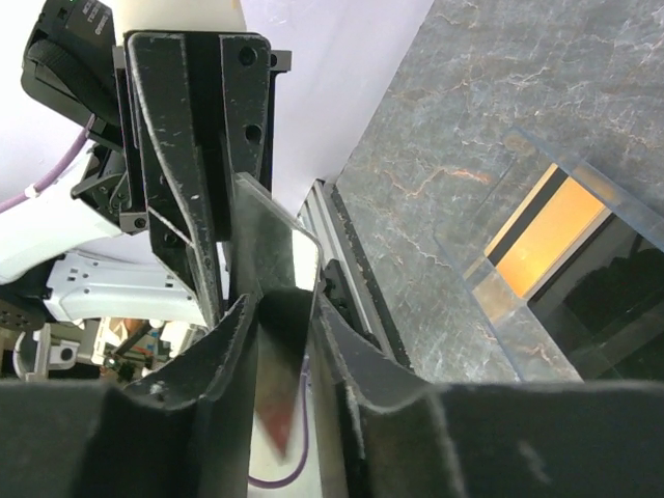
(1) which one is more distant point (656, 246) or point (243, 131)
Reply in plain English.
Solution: Point (656, 246), I'd say.
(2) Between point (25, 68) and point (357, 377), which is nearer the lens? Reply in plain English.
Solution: Point (357, 377) is closer.
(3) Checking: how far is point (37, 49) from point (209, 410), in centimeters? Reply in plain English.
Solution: About 25.3 centimeters apart.
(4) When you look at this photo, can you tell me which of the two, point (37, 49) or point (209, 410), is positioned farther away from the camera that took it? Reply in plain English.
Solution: Farther: point (37, 49)
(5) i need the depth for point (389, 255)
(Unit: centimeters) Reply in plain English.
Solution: Point (389, 255) sits about 51.1 centimeters away.
